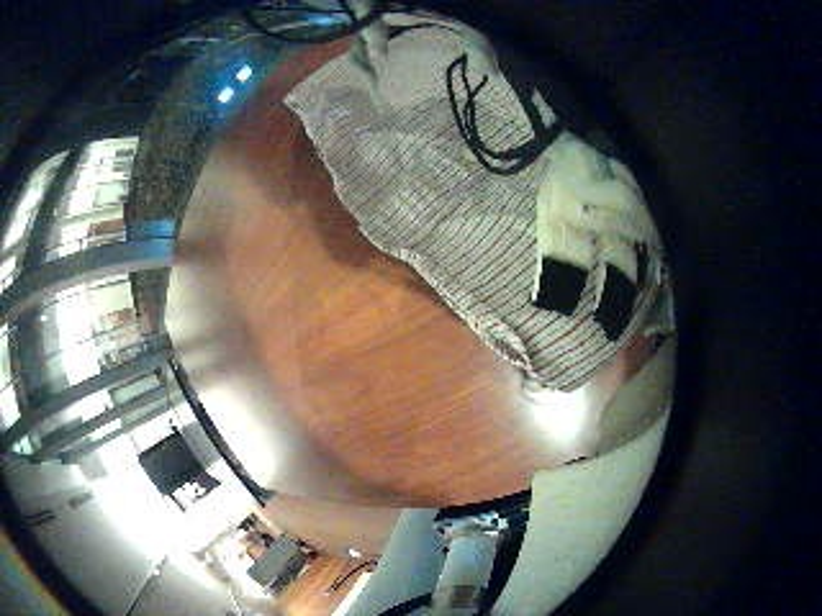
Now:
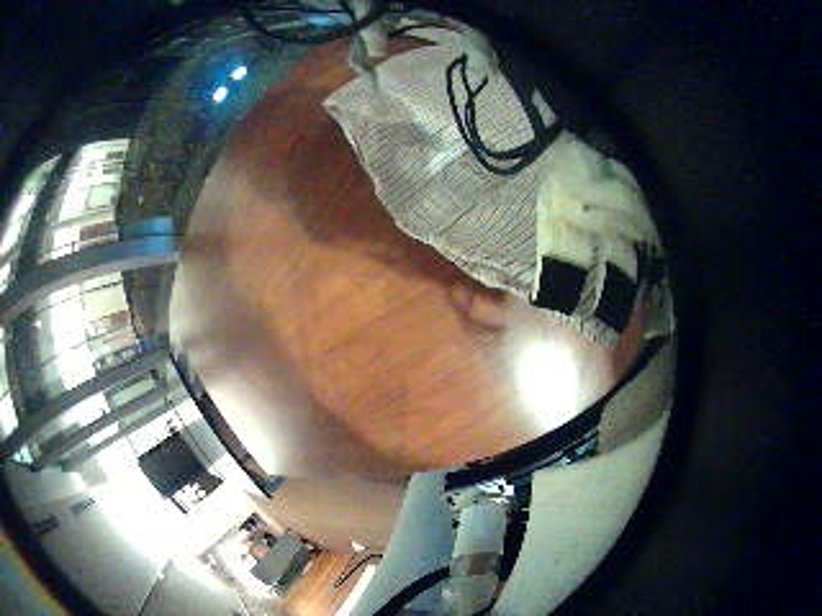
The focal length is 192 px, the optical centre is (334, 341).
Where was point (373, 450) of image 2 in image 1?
[362, 480]
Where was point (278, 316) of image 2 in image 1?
[264, 336]
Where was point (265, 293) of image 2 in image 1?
[251, 310]
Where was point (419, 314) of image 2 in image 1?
[417, 348]
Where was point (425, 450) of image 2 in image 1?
[416, 487]
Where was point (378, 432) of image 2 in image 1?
[367, 465]
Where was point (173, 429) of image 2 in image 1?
[174, 428]
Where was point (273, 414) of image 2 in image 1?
[262, 432]
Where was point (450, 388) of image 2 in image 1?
[448, 431]
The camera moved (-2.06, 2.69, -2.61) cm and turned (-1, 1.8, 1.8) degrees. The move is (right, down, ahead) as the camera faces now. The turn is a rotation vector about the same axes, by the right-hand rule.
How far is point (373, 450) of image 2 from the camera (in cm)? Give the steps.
Same point in image 1: (362, 480)
Lens distortion: too large to triangulate
Depth by eye ≈ 26.2 cm
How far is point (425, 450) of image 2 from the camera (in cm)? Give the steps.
Same point in image 1: (416, 487)
Lens distortion: too large to triangulate
Depth by eye ≈ 21.8 cm
